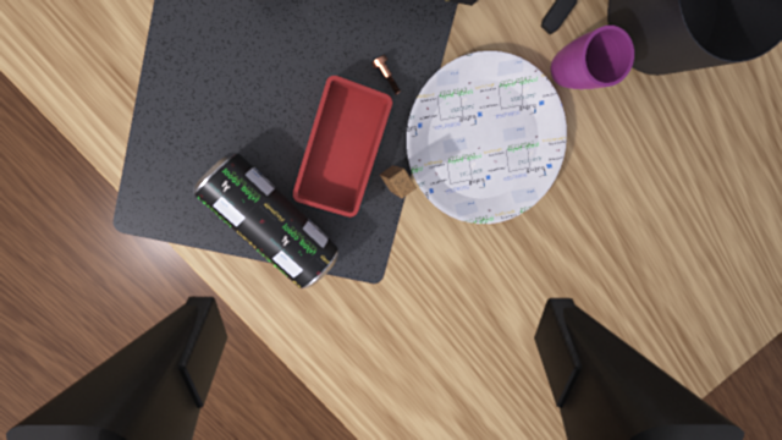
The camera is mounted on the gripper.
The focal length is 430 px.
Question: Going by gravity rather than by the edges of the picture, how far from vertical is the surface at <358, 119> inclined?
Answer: about 90°

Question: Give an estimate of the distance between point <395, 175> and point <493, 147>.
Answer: about 12.7 cm

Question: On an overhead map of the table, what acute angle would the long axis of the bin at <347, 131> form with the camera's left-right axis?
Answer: about 72°

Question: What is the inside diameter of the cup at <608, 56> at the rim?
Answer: about 4.6 cm

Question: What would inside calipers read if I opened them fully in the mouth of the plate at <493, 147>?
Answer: about 16.5 cm

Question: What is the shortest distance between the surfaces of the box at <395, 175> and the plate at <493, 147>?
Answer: about 0.9 cm

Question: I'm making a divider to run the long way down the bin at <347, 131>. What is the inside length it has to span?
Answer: about 11.1 cm

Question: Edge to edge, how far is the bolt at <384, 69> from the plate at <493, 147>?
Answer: about 1.7 cm

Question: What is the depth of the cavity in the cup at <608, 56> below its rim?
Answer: about 6.1 cm

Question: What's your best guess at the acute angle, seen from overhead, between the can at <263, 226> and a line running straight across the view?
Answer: about 46°

